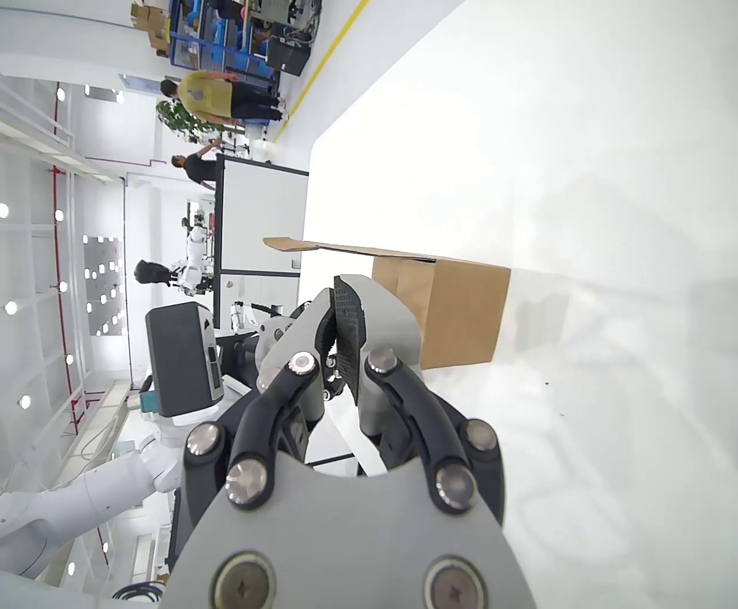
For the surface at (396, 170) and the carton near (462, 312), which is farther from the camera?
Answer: surface at (396, 170)
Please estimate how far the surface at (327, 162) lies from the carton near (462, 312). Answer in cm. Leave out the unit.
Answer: 53.6
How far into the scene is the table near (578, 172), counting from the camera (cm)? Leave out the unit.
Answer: 16.6
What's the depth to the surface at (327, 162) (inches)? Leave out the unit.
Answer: 24.0
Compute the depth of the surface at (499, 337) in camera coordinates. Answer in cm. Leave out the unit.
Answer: 22.0
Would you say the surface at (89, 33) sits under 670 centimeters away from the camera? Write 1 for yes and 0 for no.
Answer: 1
